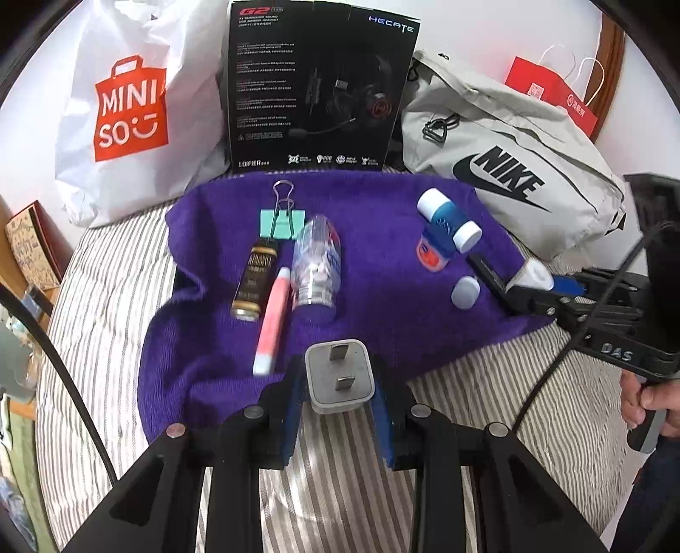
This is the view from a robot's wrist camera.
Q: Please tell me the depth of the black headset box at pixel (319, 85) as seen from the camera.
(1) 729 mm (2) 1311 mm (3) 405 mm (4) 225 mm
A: 4
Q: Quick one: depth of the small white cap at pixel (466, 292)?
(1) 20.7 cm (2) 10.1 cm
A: 1
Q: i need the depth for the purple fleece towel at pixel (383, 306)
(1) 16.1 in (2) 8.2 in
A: 2
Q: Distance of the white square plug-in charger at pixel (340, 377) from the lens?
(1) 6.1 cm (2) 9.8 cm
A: 2
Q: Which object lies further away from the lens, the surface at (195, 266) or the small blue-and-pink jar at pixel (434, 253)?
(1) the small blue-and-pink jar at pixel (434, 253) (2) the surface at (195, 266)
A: 1
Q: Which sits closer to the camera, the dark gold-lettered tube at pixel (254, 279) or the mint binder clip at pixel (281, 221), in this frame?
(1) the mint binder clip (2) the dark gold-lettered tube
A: 2
